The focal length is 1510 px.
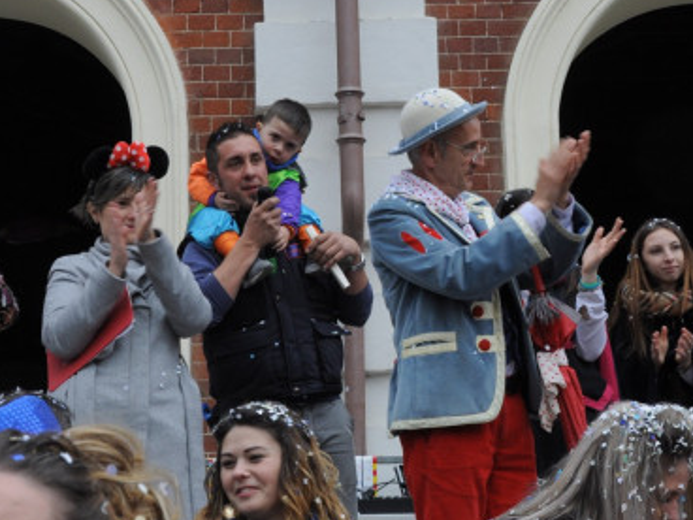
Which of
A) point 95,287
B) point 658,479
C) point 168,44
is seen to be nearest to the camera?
point 658,479

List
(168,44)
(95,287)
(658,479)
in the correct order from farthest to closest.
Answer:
(168,44), (95,287), (658,479)

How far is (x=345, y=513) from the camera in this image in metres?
3.87

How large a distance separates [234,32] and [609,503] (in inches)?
145

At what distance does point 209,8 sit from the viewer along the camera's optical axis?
649 cm

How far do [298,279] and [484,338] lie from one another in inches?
28.7

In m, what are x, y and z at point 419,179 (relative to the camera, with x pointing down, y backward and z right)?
(-0.22, -4.25, 0.20)

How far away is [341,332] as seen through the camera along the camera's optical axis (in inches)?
179

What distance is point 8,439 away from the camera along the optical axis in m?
2.25

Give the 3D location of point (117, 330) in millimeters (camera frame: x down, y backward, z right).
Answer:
(194, -4123, -629)

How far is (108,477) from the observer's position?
2322 mm

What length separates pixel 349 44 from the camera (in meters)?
6.31

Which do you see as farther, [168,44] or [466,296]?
[168,44]

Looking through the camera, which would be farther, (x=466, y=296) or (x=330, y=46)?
(x=330, y=46)

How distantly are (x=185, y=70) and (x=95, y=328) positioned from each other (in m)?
2.51

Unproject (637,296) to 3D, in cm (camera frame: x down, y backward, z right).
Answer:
(12, -511, 98)

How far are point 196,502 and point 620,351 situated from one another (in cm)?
171

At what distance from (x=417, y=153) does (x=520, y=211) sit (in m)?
0.49

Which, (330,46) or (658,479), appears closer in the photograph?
(658,479)

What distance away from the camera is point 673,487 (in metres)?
3.53

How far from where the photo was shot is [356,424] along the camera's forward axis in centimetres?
599

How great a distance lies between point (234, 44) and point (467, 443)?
2.99 meters

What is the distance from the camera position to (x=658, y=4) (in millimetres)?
7118
